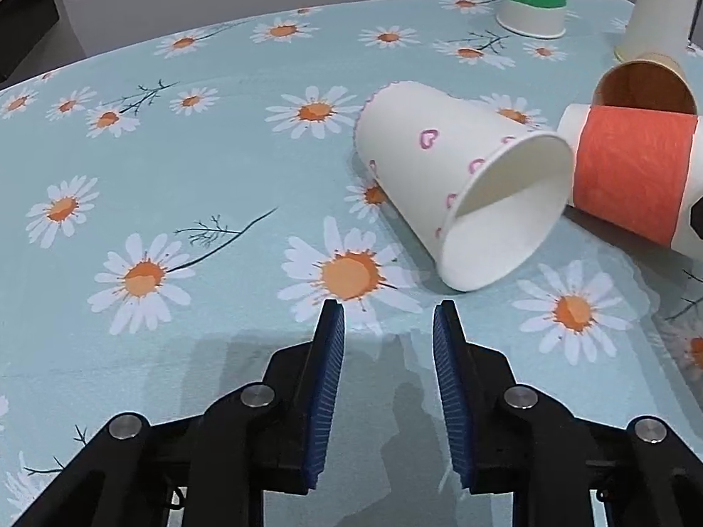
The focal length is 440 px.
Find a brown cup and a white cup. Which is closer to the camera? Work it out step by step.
Brown cup: at (653, 83), depth ≈ 23.5 cm
White cup: at (420, 154), depth ≈ 17.3 cm
Compare the depths: 17.3 < 23.5
Answer: white cup
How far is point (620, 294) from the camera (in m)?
0.187
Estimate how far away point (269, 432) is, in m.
0.069
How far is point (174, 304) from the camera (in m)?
0.183
